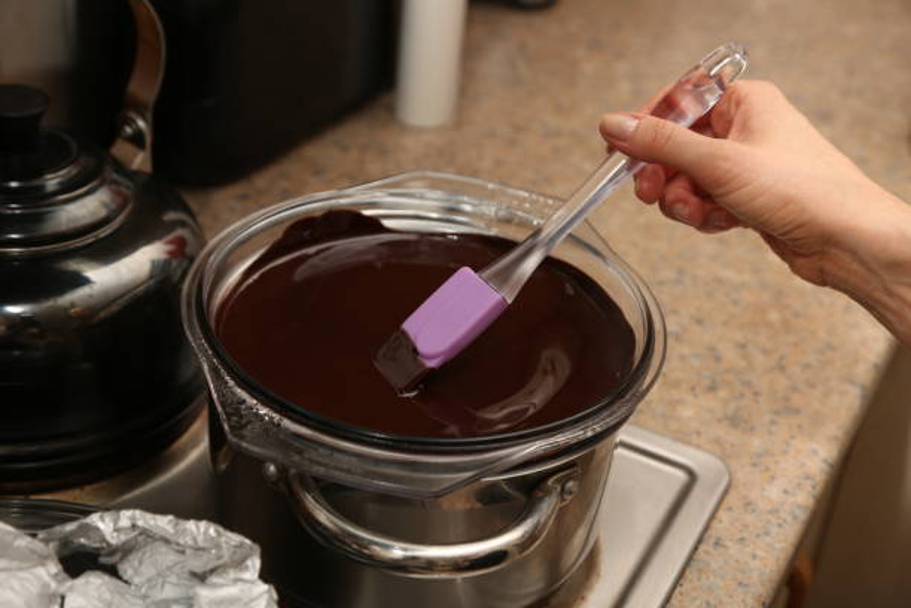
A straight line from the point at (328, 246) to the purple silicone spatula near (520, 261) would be 9.1 cm long.
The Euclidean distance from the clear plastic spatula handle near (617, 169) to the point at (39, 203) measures 24.7 cm.
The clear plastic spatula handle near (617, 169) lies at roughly 73.7 cm from the camera.
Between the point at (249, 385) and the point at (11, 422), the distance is 12.9 cm.
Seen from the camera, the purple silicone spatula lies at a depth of 71.4 cm.
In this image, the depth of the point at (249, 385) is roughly 64.0 cm.
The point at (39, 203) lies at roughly 70.7 cm from the camera.
